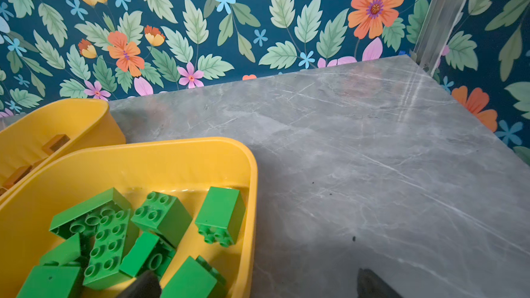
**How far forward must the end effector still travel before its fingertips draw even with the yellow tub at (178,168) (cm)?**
13.8 cm

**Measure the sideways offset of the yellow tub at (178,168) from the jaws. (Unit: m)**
0.084 m to the left

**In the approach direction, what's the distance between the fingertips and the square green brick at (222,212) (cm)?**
7.9 cm

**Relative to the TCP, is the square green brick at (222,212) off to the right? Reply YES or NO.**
NO

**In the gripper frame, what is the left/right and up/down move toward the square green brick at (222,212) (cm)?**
2.7 cm to the left; 2.8 cm down

